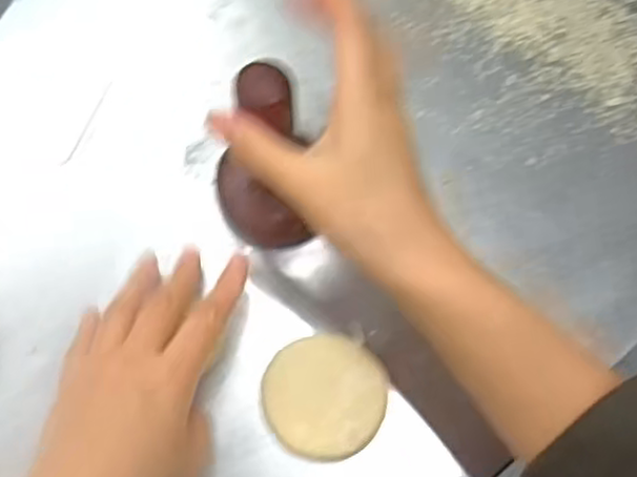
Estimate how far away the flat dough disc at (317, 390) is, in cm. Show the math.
Opposite edges: (259, 398), (389, 398)
Physical size ≈ 7.0 cm
Size in pixels = 389 − 259 = 130 px
Focal length ≈ 750 px
Depth = focal length × physical size ÷ size in pixels = 750 × 7.0 ÷ 130 = 40.4 cm
